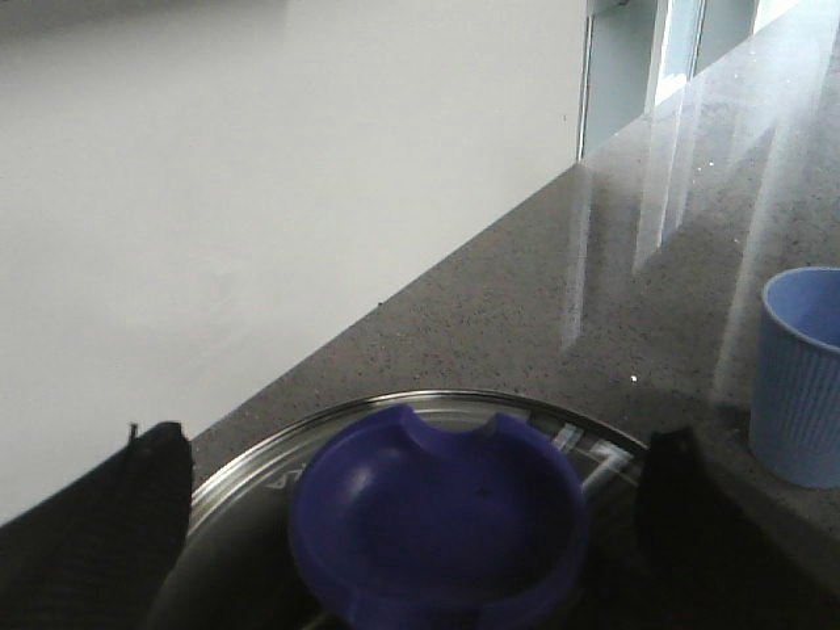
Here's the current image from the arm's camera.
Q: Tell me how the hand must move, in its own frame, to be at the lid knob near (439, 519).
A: right: 0.005 metres / down: 0.026 metres / forward: 0.019 metres
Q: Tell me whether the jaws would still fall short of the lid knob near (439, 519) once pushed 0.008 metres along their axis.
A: yes
